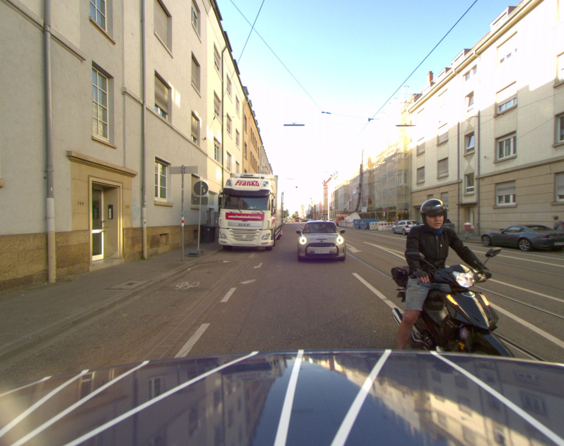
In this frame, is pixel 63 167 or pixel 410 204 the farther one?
pixel 410 204

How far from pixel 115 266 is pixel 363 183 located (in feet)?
136

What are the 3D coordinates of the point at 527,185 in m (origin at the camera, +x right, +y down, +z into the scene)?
(15.32, -2.31, 14.86)

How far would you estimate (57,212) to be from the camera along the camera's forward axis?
627cm

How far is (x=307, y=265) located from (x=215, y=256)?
4.49 m

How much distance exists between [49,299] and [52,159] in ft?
10.0

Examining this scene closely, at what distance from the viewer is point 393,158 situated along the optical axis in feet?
101

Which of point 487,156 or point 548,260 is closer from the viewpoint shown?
point 548,260

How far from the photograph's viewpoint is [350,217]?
43955 mm

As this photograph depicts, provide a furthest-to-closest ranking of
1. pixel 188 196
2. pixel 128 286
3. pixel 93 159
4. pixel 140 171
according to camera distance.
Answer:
pixel 188 196 > pixel 140 171 > pixel 93 159 > pixel 128 286

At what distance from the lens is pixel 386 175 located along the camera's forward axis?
1311 inches

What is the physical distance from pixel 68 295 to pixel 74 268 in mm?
1337

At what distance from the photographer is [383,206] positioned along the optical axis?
113 feet

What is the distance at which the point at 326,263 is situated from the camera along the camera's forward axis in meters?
9.19

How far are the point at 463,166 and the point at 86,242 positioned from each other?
994 inches

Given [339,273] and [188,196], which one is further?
[188,196]

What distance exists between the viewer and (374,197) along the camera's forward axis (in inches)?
1733

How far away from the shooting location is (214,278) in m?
7.40

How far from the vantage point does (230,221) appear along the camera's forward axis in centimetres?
1162

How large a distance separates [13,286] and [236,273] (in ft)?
15.5

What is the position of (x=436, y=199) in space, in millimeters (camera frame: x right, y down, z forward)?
(15642, -2391, 24710)

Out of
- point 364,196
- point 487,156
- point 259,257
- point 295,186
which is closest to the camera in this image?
point 259,257

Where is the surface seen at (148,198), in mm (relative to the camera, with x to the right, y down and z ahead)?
(-4893, -895, 10038)
